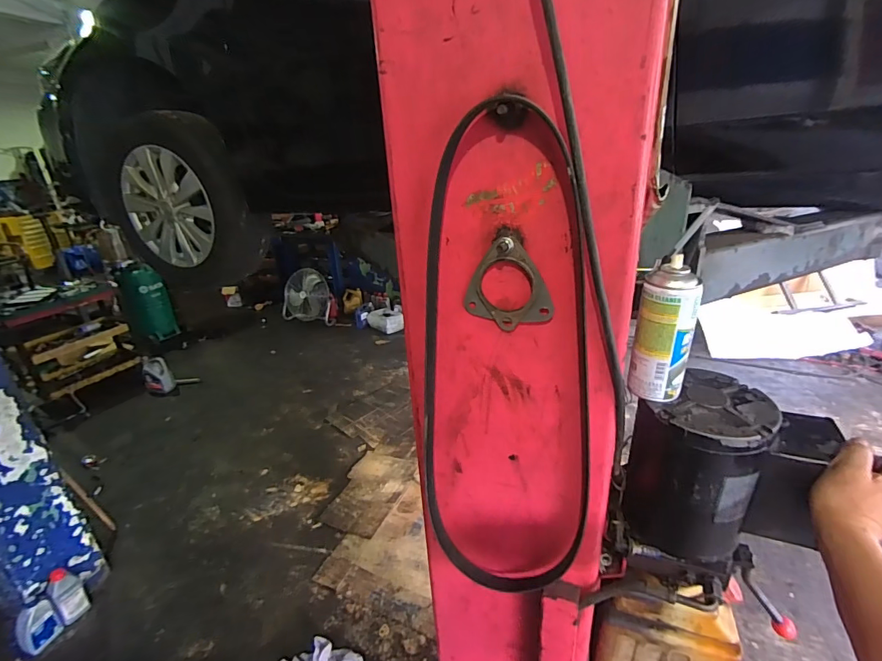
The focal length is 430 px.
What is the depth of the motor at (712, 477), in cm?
59.8
